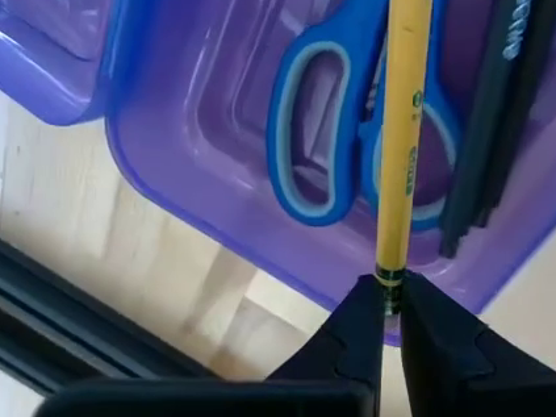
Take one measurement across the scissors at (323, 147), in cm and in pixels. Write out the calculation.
Real size ≈ 7.8 cm
Endpoints: (319, 226), (331, 15)
Size in pixels = √((331 − 319)² + (226 − 15)²) = 211 px
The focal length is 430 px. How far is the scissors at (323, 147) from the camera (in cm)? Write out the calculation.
Depth = focal length × real size / size in pixels = 430 × 7.8 / 211 = 15.9 cm
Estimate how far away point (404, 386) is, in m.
0.21
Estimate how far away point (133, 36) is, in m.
0.17
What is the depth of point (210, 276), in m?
0.21
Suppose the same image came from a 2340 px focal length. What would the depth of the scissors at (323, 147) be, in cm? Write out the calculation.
Depth = focal length × real size / size in pixels = 2340 × 7.8 / 211 = 86.5 cm
